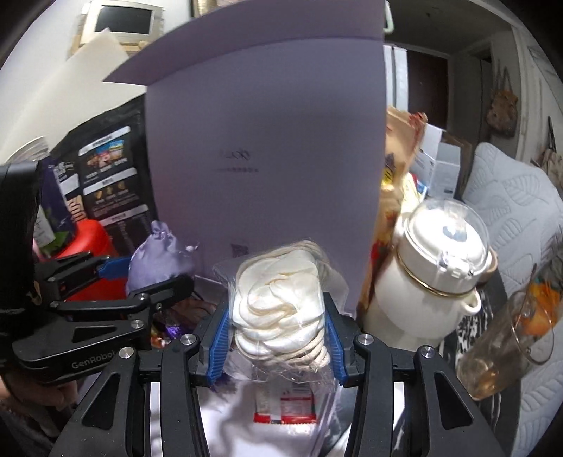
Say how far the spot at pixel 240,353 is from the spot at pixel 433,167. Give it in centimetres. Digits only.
58.7
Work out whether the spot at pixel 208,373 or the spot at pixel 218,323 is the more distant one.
spot at pixel 218,323
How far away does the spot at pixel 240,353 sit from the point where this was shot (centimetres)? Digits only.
9.5
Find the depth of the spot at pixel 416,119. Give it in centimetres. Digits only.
9.3
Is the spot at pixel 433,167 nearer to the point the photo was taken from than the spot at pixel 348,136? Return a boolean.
False
